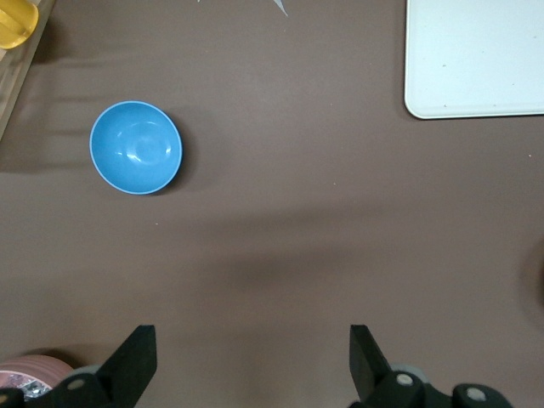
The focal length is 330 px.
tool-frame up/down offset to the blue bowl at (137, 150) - 4.7 inches up.
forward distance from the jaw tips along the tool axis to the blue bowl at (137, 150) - 14.3 inches.
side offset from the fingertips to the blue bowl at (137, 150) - 8.1 inches left.
